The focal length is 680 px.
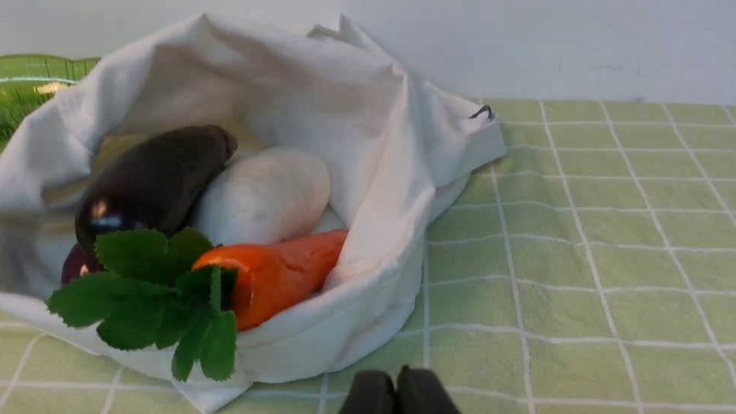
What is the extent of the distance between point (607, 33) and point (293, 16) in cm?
25.0

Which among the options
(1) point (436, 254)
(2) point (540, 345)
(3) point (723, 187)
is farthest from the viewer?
(3) point (723, 187)

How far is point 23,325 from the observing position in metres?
0.36

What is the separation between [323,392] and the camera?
0.34 meters

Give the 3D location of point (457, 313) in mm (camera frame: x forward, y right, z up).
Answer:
(380, 50, -59)

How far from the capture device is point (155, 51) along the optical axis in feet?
1.08

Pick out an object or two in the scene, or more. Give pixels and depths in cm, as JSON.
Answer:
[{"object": "carrot", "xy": [279, 270], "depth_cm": 30.1}, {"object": "bag", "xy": [344, 96], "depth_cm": 37.6}, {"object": "eggplant", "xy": [155, 178], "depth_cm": 31.1}]

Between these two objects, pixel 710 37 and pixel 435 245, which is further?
pixel 710 37

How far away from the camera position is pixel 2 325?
0.36m

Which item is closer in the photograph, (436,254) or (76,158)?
(76,158)

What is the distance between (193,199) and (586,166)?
30.1cm

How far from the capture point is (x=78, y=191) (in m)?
0.34

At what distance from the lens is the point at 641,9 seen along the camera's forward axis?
54.2 cm

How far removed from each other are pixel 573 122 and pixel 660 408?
0.48 m

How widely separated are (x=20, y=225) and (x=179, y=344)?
12.2 cm

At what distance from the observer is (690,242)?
1.431 ft

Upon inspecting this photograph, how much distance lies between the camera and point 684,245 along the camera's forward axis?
433 mm

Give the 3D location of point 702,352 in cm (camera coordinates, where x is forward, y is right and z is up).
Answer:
(35.9, 17.5, -7.6)
